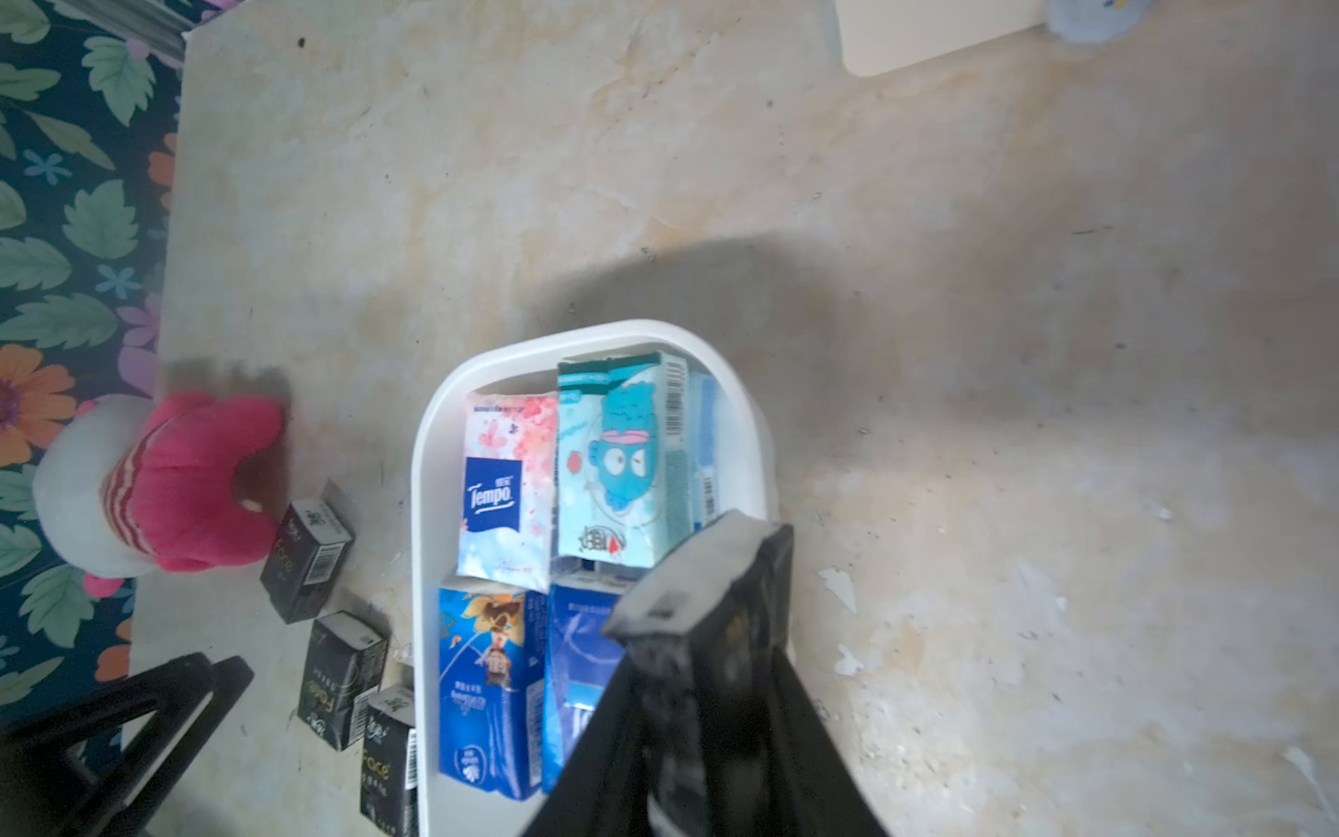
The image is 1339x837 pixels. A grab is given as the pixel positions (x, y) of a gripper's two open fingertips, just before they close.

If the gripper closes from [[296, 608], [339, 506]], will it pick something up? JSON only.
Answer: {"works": true}

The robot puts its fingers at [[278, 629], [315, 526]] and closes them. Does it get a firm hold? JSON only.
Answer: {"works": false, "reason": "finger_hits_object"}

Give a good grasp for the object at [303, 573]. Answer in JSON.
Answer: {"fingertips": [[316, 626], [323, 490]]}

